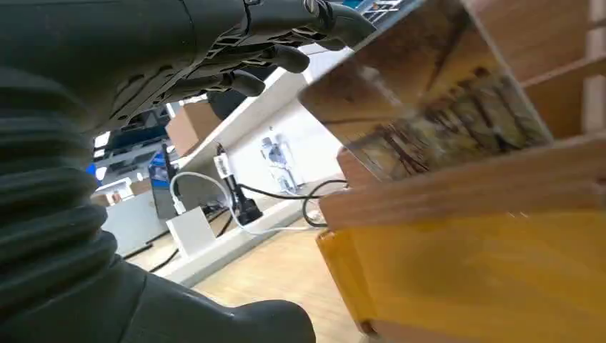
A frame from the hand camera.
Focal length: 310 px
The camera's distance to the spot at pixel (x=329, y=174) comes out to 828 millimetres.
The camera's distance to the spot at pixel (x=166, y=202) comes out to 1426 millimetres.
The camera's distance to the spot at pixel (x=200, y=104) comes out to 931 millimetres.
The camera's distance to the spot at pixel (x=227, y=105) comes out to 760 millimetres.
